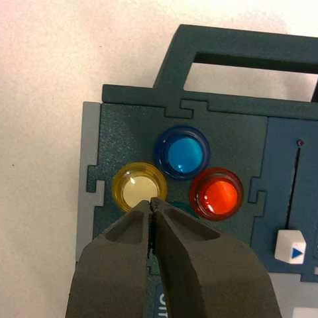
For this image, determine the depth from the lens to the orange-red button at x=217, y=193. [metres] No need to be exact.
The depth of the orange-red button at x=217, y=193 is 0.16 m.
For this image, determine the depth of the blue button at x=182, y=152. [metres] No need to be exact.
The depth of the blue button at x=182, y=152 is 0.16 m.
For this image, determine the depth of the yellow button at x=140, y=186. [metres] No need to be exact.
The depth of the yellow button at x=140, y=186 is 0.16 m.
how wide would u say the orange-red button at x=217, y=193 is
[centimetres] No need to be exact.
The orange-red button at x=217, y=193 is approximately 3 cm in width.
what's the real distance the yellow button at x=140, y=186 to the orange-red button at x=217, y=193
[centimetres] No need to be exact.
The vector from the yellow button at x=140, y=186 to the orange-red button at x=217, y=193 has a length of 5 cm.
